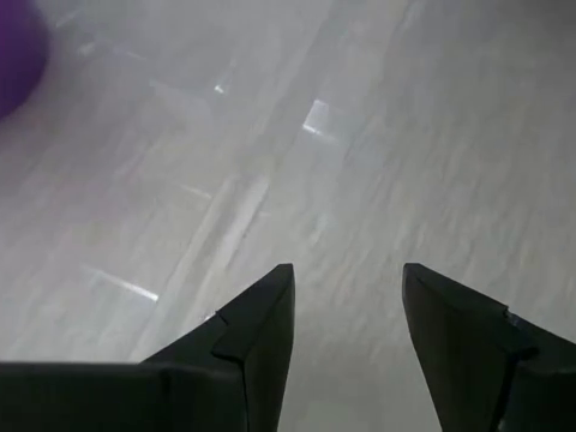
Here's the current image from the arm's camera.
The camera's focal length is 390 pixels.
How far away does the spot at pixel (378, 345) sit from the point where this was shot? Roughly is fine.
~192 mm.
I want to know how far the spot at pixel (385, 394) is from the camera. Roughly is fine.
~185 mm.
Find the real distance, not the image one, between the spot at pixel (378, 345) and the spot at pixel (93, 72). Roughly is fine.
~215 mm.
